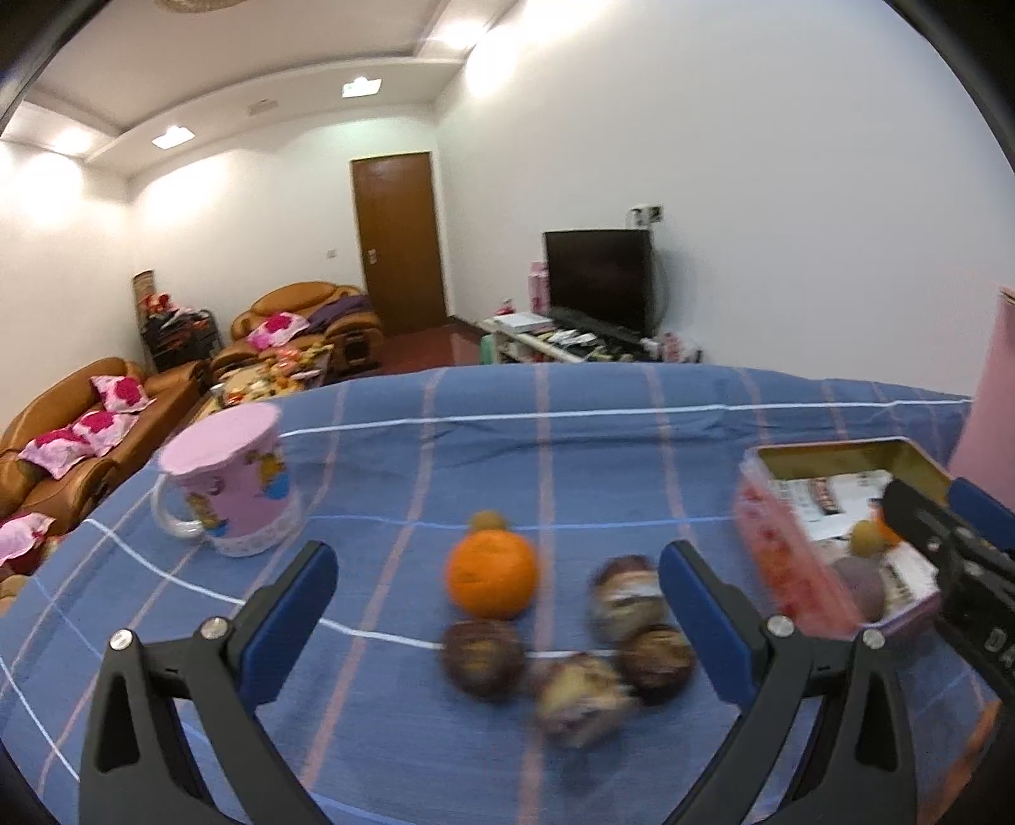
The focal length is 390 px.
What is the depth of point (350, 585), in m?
0.202
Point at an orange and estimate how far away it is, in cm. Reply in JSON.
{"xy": [491, 574], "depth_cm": 17.0}
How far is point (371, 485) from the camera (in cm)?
28.7
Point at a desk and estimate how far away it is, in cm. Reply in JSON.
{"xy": [571, 444], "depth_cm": 27.8}
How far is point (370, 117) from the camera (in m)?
3.040
